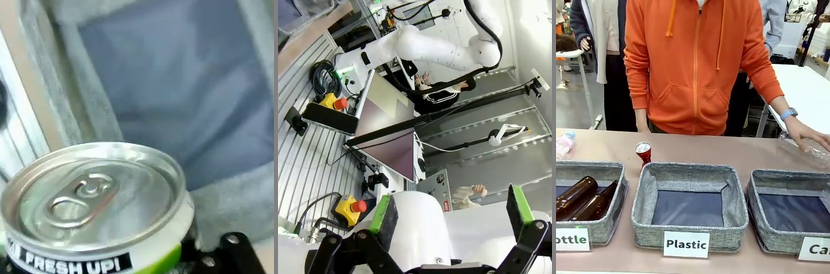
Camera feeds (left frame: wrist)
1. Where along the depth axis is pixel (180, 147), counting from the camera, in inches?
It's about 12.0 in away.
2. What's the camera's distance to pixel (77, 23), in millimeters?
Roughly 276 mm from the viewpoint.
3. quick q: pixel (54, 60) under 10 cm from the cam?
no
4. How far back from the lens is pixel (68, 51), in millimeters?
That's 283 mm.
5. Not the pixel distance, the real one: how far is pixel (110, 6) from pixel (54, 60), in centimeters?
8.7 cm
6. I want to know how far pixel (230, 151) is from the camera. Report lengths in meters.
0.301 m, roughly.
